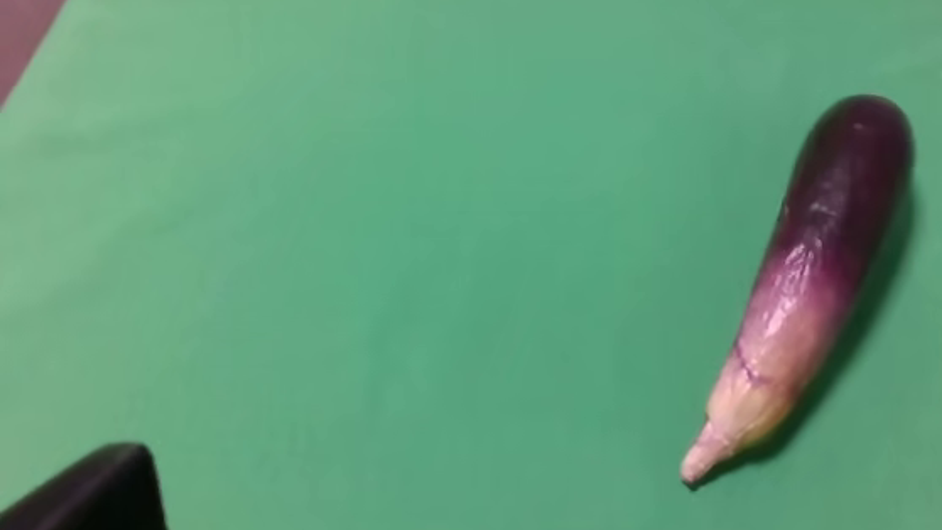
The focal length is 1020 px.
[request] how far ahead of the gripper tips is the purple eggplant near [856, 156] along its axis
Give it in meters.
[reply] Approximately 0.256 m.
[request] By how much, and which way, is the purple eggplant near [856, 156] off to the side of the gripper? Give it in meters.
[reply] 0.111 m to the right.
